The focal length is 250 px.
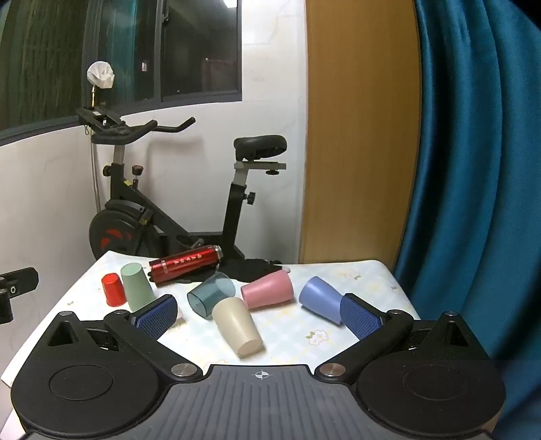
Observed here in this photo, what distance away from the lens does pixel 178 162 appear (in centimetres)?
119.1

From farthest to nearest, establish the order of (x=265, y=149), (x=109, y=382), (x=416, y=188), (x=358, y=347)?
(x=265, y=149), (x=416, y=188), (x=358, y=347), (x=109, y=382)

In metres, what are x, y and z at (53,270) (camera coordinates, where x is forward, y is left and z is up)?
(0.876, 1.017, -0.169)

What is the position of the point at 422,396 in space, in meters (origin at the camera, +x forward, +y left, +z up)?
(0.040, -0.035, -0.036)

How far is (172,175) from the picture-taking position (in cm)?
122.0

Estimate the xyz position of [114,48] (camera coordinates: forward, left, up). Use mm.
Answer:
(1032, 948, 1172)

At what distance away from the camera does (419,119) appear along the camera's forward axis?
20.57 inches

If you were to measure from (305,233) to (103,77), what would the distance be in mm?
1354

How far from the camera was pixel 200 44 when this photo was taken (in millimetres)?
1004

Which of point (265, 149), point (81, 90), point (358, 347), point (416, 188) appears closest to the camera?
point (358, 347)

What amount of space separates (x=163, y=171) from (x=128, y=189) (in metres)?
0.281

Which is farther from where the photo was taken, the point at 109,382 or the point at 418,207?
the point at 418,207

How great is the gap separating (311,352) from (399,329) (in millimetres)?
395

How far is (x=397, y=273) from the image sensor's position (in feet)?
2.327

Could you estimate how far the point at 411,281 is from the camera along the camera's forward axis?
655mm

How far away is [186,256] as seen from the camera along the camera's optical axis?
61.6 cm

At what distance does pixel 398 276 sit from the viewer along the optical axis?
0.707m

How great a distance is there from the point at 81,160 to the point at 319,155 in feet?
4.040

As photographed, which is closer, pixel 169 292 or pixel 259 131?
pixel 169 292

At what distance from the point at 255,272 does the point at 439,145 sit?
59.9 cm

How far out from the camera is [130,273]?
47.1 cm

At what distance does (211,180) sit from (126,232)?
19.40 inches
